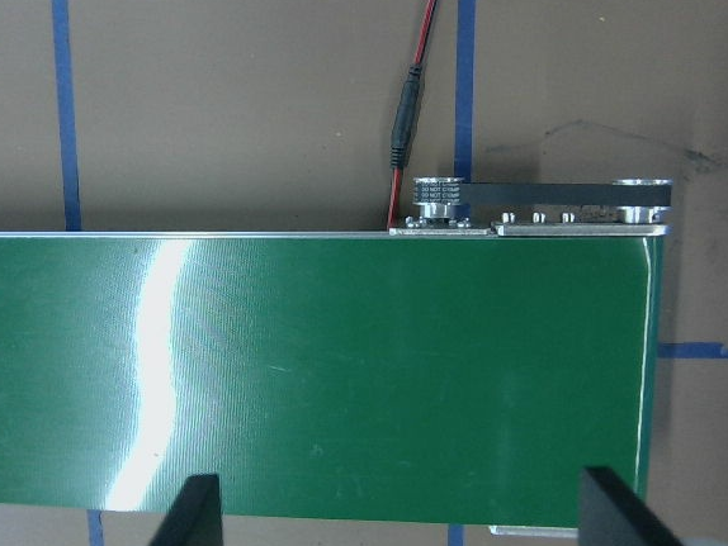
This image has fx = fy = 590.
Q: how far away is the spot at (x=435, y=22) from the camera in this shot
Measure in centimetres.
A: I'd estimate 33.2 cm.
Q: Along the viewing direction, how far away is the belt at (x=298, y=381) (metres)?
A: 0.300 m or so.
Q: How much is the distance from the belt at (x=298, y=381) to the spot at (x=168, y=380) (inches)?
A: It comes to 2.7 in.
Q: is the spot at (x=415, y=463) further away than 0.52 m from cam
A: No
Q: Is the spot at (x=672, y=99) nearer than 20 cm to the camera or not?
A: No
